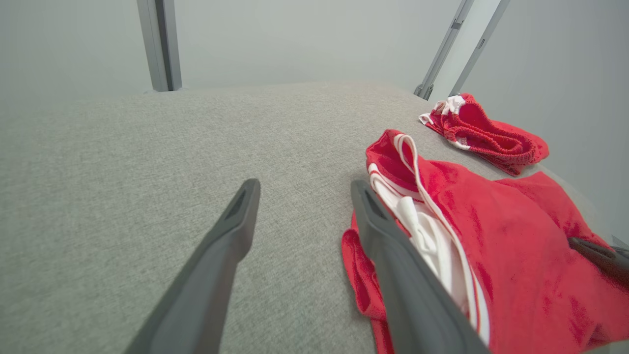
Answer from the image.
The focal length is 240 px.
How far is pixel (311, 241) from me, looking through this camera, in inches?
About 6.3 in from the camera.
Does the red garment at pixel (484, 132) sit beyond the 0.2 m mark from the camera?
Yes.
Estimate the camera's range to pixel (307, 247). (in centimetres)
That's 15.7 cm.
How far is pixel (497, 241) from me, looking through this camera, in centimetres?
15.7 cm, roughly.
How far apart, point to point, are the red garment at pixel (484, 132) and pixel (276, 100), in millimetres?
About 274 mm apart.
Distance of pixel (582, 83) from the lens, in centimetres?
Pixel (582, 83) sits about 76.2 cm away.
